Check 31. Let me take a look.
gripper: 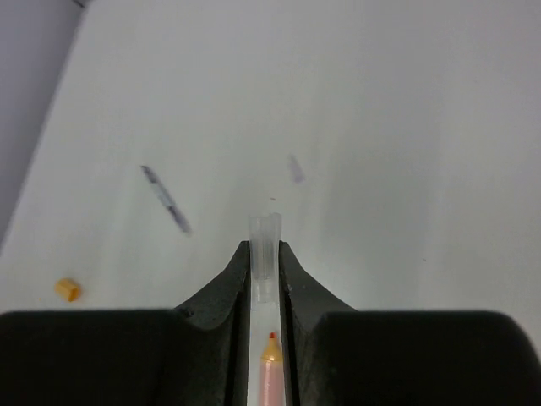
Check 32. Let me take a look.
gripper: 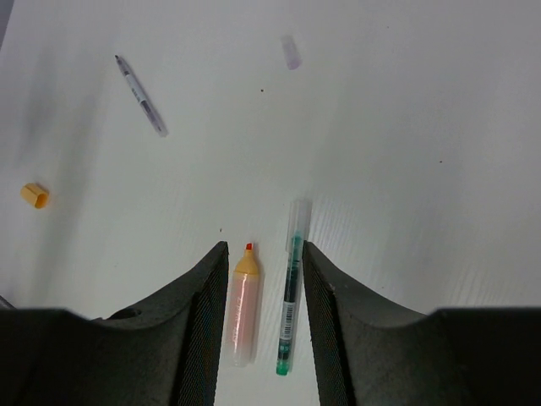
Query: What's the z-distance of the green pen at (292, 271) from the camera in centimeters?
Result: I'd say 27.1 cm.
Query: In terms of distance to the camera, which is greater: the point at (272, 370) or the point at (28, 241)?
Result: The point at (28, 241), I'd say.
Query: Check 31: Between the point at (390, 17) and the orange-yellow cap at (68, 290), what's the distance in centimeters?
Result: Close to 55.5 cm.
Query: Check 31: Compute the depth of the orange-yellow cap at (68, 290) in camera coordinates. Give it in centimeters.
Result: The camera is 47.6 cm from the orange-yellow cap at (68, 290).
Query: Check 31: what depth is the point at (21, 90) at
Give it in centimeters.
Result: 64.8 cm or so.
